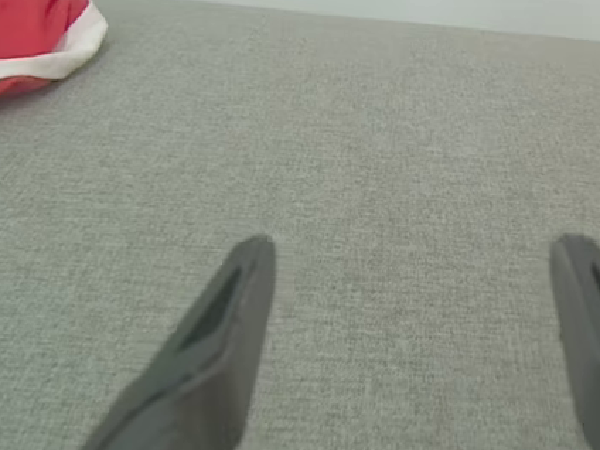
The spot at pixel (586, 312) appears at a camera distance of 0.084 m.
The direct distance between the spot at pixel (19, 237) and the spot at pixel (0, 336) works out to 0.045 m.
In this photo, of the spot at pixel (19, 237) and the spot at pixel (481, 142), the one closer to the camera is the spot at pixel (19, 237).
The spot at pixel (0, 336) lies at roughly 0.216 m from the camera.
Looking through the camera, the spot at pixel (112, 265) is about 0.237 m away.
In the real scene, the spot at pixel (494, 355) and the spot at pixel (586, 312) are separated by 0.123 m, point to point.
